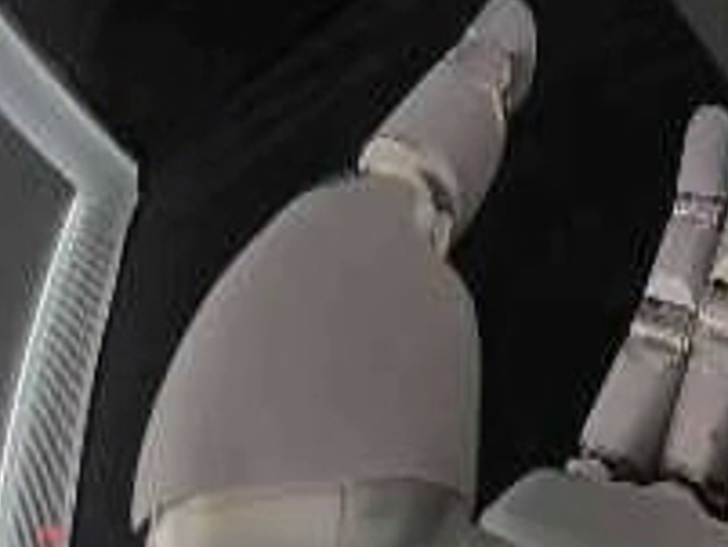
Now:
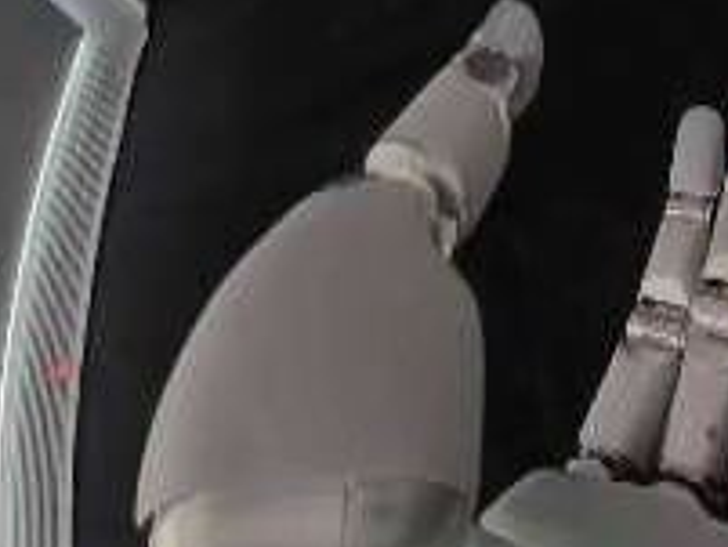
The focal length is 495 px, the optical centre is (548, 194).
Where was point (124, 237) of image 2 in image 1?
[116, 396]
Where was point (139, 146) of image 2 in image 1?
[130, 306]
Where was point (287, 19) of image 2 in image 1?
[275, 187]
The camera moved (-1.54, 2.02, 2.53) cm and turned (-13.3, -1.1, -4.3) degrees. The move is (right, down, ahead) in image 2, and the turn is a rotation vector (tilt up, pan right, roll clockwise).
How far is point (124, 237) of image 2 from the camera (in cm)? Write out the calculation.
Match in image 1: (116, 396)
Lens distortion: too large to triangulate
Depth ≈ 136.1 cm
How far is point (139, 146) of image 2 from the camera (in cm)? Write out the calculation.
Match in image 1: (130, 306)
Lens distortion: too large to triangulate
Depth ≈ 146.6 cm
